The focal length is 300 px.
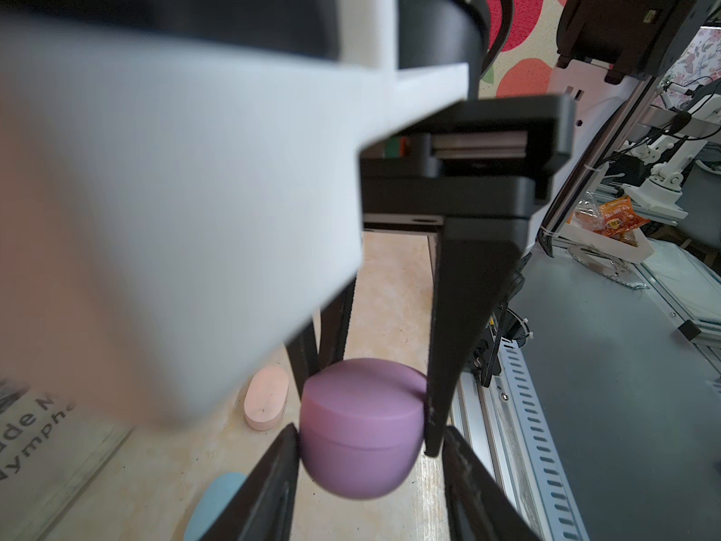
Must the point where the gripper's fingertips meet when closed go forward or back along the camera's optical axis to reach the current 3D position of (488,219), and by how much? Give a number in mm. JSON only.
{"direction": "back", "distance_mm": 24}

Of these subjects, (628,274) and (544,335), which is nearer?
(544,335)

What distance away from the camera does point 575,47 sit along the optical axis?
286 millimetres

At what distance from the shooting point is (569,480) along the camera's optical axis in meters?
0.339

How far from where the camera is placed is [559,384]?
43.3cm

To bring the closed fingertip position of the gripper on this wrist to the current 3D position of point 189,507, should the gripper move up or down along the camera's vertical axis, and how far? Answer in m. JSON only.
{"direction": "down", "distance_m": 0.142}

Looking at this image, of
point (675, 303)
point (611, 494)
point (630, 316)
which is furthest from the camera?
point (675, 303)

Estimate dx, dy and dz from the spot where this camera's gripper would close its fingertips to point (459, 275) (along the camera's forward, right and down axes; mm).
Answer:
(-16, 23, -48)

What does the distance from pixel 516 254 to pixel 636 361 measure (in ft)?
2.027

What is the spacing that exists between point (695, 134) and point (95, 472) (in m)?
1.023

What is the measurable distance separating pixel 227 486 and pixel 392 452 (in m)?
0.264

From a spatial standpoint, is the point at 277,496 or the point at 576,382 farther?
the point at 576,382

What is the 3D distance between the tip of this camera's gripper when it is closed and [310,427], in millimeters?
19

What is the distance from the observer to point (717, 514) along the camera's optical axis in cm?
34.1

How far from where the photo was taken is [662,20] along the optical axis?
0.234 metres

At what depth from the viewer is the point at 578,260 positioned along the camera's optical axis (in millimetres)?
706

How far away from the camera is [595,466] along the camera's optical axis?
0.357 m

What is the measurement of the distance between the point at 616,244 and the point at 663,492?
1.805ft

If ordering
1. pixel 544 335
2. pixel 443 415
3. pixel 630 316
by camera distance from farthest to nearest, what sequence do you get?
pixel 630 316, pixel 544 335, pixel 443 415

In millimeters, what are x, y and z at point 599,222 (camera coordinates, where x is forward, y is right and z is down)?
(781, 638, -120)

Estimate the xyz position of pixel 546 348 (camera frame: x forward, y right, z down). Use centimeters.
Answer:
(48.1, 30.3, 11.8)

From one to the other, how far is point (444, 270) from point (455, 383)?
0.037 m

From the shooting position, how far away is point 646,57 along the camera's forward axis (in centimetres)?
24.7

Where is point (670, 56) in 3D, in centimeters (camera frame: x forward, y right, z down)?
(24.3, 26.2, -16.9)

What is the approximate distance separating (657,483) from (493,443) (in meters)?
0.207

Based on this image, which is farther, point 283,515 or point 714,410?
point 714,410

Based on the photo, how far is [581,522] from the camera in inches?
12.25
